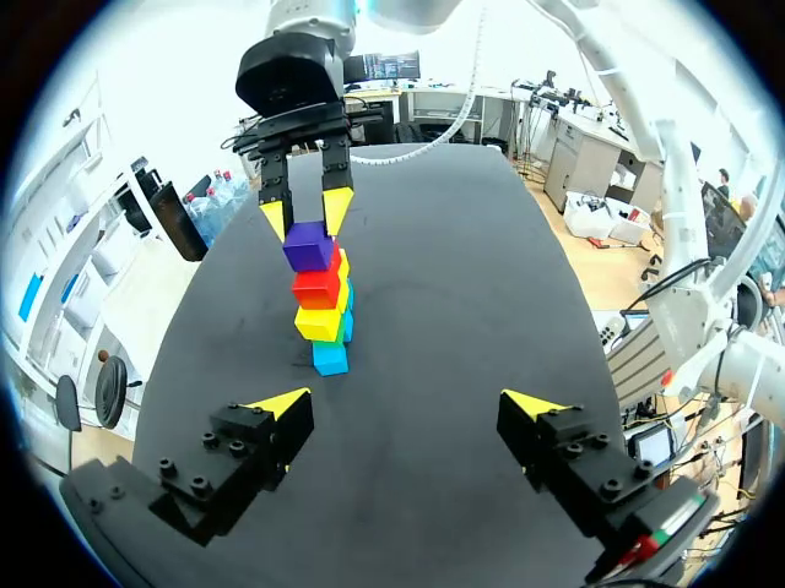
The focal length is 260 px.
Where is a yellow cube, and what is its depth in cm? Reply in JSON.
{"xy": [317, 325], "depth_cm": 20.6}
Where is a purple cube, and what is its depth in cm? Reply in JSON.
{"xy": [307, 245], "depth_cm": 17.5}
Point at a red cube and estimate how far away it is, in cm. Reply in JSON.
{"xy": [314, 288], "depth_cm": 19.2}
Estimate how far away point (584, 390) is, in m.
0.236
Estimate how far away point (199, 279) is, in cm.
37.6
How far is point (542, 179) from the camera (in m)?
2.091
